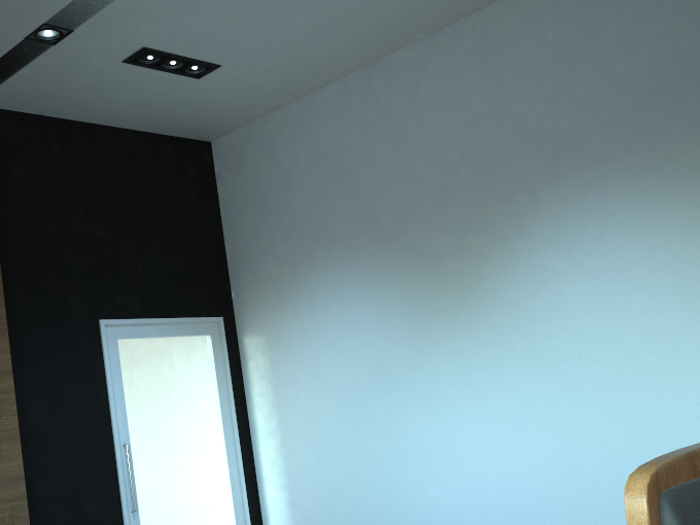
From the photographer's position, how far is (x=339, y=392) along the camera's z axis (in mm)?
6963

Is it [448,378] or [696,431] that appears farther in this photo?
[448,378]

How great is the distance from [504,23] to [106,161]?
3.19 metres

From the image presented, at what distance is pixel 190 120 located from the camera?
24.4 feet

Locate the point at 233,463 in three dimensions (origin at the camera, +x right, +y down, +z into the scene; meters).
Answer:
(-0.97, 1.66, 7.41)

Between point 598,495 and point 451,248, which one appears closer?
point 598,495

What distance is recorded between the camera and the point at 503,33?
20.0 ft

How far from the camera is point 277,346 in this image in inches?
292

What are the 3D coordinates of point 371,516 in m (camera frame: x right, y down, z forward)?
(0.16, 1.90, 6.71)

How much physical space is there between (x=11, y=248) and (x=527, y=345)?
3617 mm

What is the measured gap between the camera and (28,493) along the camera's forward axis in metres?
6.05

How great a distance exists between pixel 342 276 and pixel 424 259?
31.1 inches

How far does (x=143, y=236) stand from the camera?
23.9 ft

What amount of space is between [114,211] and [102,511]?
2295 millimetres

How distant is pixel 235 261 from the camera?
7.80 metres

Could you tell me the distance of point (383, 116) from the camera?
6746mm

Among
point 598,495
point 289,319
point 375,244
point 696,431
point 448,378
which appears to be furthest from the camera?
point 289,319

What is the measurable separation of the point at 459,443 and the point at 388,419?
64 cm

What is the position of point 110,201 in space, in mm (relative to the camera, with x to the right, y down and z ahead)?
(-1861, -473, 7112)

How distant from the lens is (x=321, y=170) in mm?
7150

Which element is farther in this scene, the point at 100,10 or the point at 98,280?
the point at 98,280

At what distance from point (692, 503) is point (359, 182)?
621cm

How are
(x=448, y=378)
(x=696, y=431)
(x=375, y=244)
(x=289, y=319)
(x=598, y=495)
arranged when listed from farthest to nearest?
(x=289, y=319), (x=375, y=244), (x=448, y=378), (x=598, y=495), (x=696, y=431)
